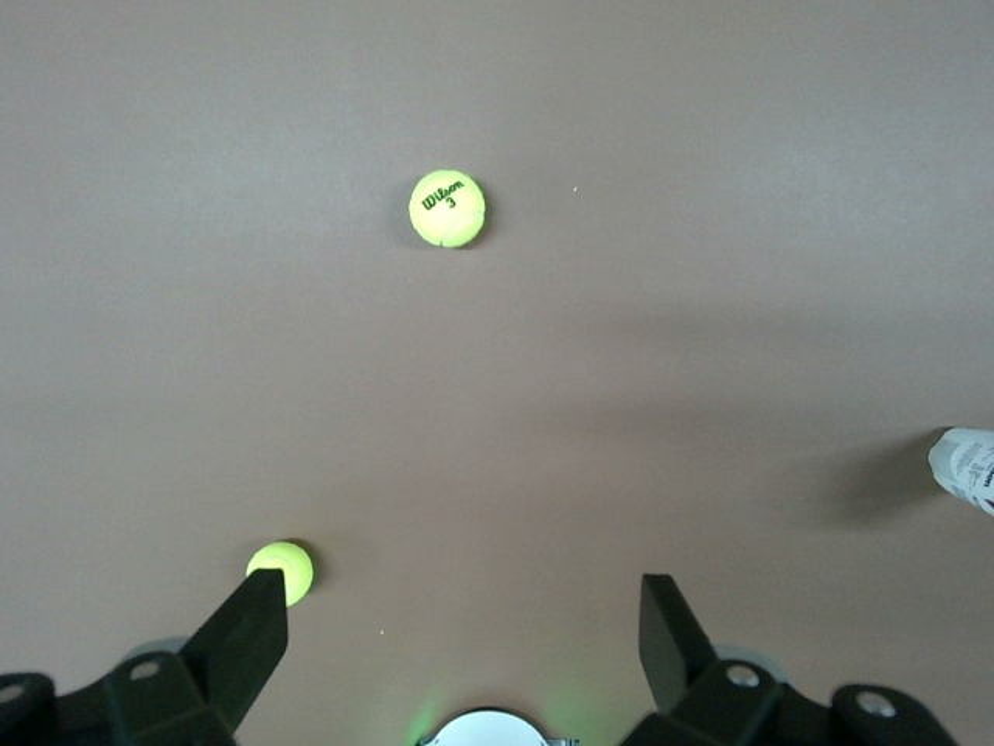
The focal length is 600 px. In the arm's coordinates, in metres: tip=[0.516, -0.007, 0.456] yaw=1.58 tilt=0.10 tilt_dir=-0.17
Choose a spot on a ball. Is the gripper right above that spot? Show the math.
Ball: pixel (446, 209)
Going straight down, the gripper lands at: (499, 356)
Offset right in the picture ≈ -0.043 m
Offset up in the picture ≈ 0.142 m
Picture right, in the arm's axes = (cos(yaw), sin(yaw)) = (cos(1.58), sin(1.58)) = (-0.009, 1.000)
Picture up, in the arm's axes = (-sin(yaw), cos(yaw)) = (-1.000, -0.009)
Move = offset right * picture right + offset up * picture up = -0.043 * (-0.009, 1.000) + 0.142 * (-1.000, -0.009) = (-0.142, -0.044) m
New position = tip + move = (0.516, -0.007) + (-0.142, -0.044) = (0.374, -0.051) m
Length of the move = sqrt((-0.142)^2 + (-0.044)^2) = 0.149 m
Lined up (within 0.02 m)? 0.149 >= 0.02, so no
